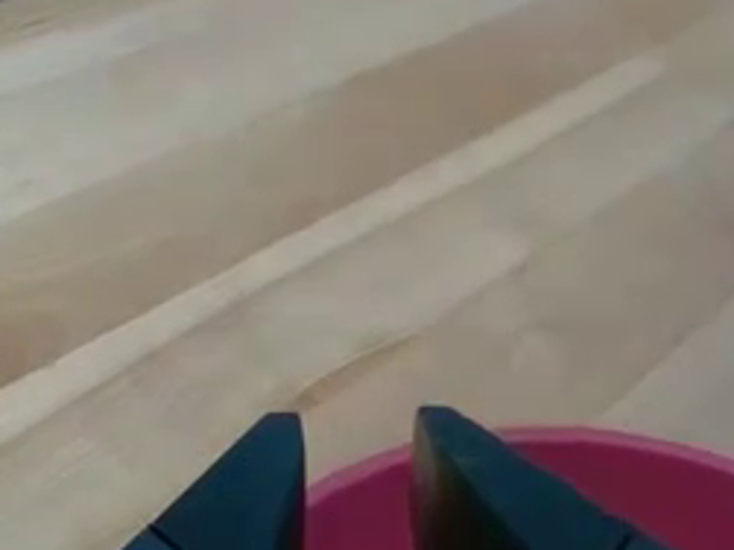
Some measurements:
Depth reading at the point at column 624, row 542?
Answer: The camera is 7.5 centimetres from the point at column 624, row 542.
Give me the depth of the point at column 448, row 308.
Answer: It's 27.4 centimetres away.
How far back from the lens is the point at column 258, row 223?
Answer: Around 27.7 centimetres.
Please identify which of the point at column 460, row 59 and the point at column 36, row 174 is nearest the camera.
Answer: The point at column 36, row 174 is nearer.
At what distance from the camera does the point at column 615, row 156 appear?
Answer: Roughly 34.5 centimetres from the viewpoint.
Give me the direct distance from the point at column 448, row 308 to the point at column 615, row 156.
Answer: Looks like 10.8 centimetres.
